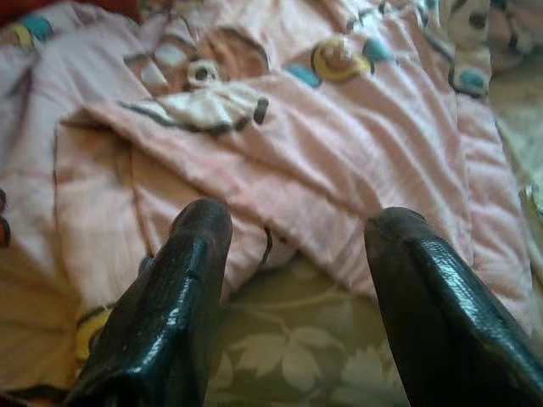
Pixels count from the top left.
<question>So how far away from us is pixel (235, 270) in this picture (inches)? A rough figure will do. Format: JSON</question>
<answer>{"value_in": 9}</answer>
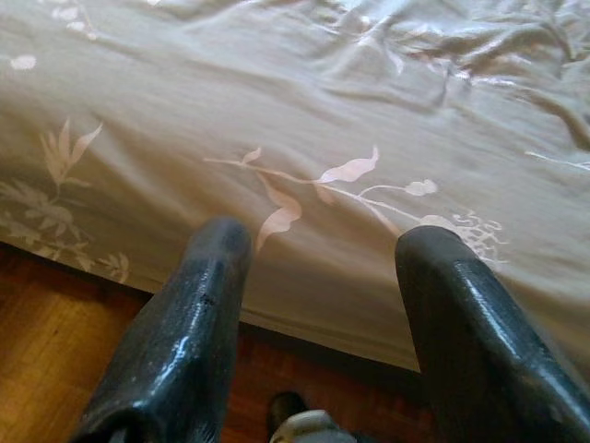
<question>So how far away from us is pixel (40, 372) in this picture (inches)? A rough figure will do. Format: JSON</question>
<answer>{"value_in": 24}</answer>
